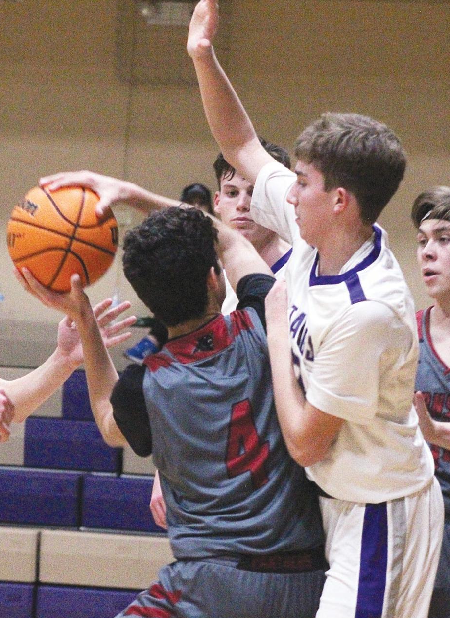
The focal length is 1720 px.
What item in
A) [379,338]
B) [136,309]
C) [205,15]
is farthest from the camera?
[136,309]

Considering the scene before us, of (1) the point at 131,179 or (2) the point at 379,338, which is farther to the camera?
(1) the point at 131,179

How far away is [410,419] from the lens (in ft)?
13.5

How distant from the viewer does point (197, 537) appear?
13.1ft

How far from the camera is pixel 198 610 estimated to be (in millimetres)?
3920

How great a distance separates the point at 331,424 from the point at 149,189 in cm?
1080

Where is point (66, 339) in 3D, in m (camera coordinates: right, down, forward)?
(-0.52, 0.10, 5.60)

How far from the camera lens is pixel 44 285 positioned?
14.7ft

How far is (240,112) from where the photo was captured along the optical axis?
4.76 meters

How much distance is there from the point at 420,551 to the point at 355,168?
93cm

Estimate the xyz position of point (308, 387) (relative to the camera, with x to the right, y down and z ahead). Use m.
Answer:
(0.19, 0.18, 3.97)

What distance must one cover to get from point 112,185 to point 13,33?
34.4ft

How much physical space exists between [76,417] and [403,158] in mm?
8011

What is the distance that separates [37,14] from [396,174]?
1090 cm

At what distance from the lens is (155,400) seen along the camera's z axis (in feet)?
13.1

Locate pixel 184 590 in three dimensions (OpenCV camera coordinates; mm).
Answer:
(-94, 651, 3969)

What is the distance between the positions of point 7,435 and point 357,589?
2.17m

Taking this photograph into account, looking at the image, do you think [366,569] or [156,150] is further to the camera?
[156,150]

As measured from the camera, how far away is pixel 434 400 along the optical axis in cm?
560

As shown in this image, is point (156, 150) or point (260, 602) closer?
point (260, 602)

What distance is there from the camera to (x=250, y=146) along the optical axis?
4872mm

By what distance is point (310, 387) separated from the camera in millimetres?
3892

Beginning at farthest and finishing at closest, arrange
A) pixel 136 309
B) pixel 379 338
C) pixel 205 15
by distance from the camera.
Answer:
pixel 136 309, pixel 205 15, pixel 379 338
